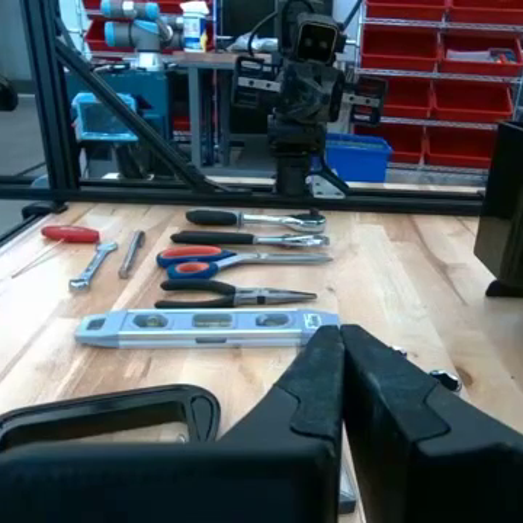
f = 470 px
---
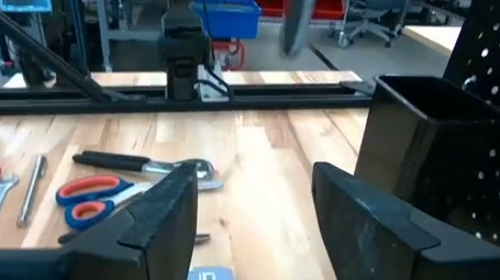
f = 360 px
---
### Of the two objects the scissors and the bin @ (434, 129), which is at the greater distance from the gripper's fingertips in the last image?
scissors

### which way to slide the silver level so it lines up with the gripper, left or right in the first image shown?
right

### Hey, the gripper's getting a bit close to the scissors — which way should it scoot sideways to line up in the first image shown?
left

